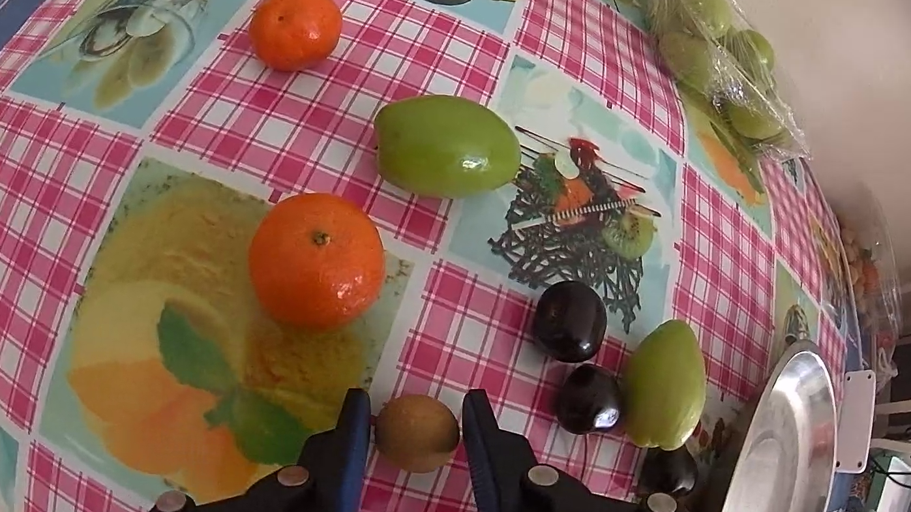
Tell me the distance between the brown fruit at (415, 432) and the green fruit at (441, 146). Measure in millimeters. Digits only.
88

10 millimeters of clearance, enough for the brown fruit at (415, 432)? Write 1 for yes and 0 for no.
0

